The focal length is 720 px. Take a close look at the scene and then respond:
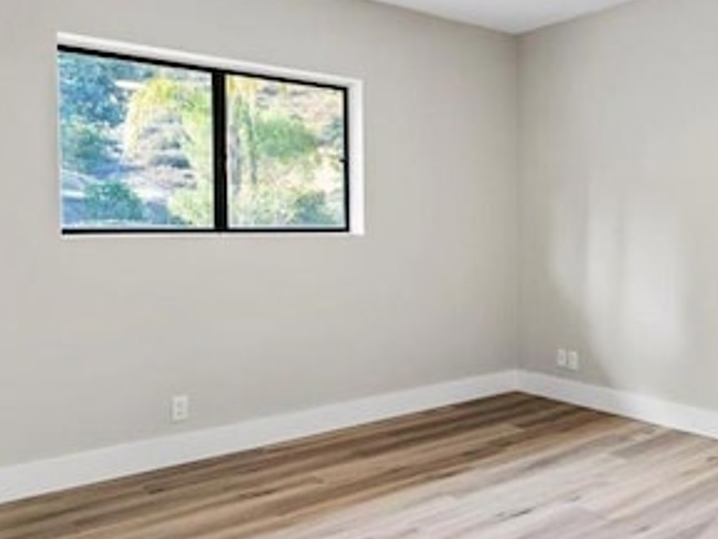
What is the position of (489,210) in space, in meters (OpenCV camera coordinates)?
(0.93, -0.41, 4.91)

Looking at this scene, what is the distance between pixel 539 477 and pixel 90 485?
206cm

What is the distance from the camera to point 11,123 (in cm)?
348

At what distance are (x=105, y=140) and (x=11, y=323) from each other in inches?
37.0

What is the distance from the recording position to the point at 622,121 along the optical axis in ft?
13.7

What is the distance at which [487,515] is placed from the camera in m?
2.95

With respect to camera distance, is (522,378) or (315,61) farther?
(522,378)

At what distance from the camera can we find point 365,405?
175 inches

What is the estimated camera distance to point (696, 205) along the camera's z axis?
3.76 metres

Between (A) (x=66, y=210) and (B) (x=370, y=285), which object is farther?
(B) (x=370, y=285)

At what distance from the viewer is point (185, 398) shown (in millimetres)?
3922

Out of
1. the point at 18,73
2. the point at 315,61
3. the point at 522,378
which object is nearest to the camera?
the point at 18,73

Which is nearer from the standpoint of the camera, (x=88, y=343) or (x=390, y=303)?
(x=88, y=343)

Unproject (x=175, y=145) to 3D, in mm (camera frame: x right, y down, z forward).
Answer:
(-888, -638, 3984)

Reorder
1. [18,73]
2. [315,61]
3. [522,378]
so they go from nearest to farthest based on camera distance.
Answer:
[18,73], [315,61], [522,378]

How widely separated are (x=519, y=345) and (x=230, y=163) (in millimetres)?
2334

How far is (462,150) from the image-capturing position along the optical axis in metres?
4.77

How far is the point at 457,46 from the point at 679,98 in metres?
1.54

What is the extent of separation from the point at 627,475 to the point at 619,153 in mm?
1987

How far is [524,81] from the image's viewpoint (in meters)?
4.92

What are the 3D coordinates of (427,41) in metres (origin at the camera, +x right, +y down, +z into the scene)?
(0.46, -1.46, 4.60)

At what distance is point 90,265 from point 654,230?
9.73 ft

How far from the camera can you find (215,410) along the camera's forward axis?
13.2 ft
